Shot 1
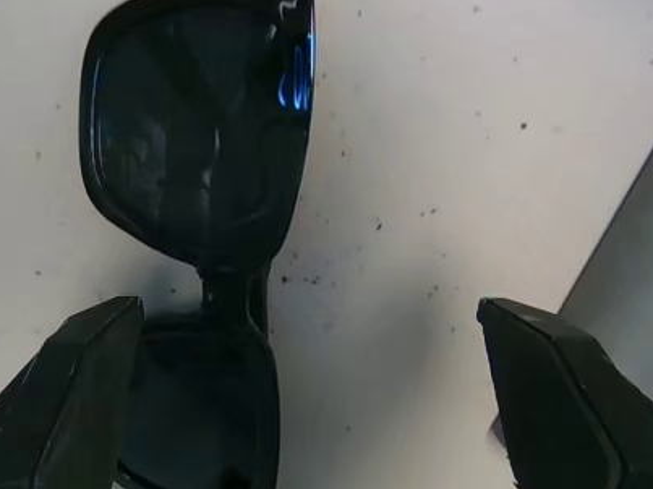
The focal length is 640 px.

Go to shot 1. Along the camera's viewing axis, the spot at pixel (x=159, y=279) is six inches out.
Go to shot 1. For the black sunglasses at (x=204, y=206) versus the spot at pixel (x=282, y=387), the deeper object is the spot at pixel (x=282, y=387).
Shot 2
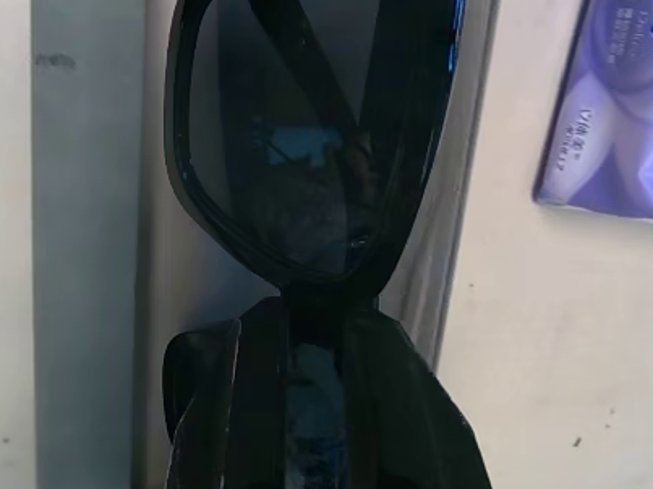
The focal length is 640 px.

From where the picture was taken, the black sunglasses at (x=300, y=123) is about four inches away.
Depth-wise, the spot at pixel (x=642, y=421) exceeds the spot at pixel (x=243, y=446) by eight inches.
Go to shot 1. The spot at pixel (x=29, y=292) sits six inches from the camera.
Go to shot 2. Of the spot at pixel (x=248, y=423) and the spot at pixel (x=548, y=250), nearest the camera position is the spot at pixel (x=248, y=423).
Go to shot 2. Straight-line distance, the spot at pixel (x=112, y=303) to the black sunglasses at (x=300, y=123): two inches.
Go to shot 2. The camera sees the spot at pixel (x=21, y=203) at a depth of six inches.
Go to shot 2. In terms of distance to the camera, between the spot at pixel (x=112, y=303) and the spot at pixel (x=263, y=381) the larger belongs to the spot at pixel (x=112, y=303).
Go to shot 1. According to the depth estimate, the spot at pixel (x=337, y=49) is six inches from the camera.
